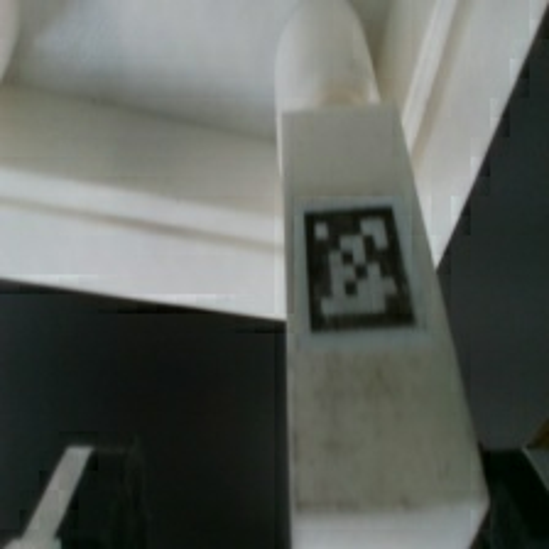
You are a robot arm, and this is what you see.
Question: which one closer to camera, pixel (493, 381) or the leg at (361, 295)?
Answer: the leg at (361, 295)

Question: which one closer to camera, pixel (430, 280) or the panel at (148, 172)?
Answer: pixel (430, 280)

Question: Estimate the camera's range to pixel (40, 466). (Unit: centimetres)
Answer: 24.2 cm

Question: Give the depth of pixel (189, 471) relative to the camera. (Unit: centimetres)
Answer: 25.7 cm

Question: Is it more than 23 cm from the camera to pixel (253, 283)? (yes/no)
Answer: no

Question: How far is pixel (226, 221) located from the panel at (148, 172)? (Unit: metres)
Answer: 0.028 m

